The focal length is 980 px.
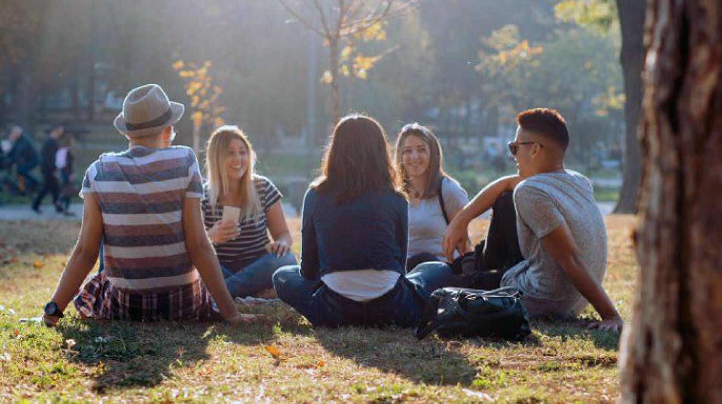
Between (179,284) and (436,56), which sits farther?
(436,56)

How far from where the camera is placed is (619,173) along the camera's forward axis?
52781mm

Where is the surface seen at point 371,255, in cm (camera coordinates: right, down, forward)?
(6, 31, 577)

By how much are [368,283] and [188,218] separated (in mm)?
1128

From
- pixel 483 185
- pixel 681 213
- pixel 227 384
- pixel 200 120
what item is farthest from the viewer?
pixel 483 185

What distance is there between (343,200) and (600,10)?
49.9ft

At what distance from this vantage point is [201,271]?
5.75m

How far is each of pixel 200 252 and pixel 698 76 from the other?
154 inches

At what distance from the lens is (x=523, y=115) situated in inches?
239

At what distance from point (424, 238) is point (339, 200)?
1.96 meters

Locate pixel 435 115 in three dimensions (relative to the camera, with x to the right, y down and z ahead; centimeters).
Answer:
(579, -669, 7588)

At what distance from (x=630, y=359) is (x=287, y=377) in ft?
7.62

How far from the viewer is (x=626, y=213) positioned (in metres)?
20.2

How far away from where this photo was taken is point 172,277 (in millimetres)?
5941

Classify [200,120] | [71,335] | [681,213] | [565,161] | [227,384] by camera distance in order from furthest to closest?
[565,161]
[200,120]
[71,335]
[227,384]
[681,213]

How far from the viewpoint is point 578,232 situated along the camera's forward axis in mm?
6078

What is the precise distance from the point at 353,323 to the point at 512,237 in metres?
1.29

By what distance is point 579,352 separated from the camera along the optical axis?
5.00 m

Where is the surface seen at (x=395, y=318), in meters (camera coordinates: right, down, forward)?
(0.21, 0.70, 5.89)

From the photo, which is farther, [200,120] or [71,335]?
[200,120]

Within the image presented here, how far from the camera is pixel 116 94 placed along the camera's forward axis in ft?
117

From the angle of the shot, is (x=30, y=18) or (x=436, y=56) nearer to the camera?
(x=30, y=18)

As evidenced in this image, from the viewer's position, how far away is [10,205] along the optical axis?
2403cm
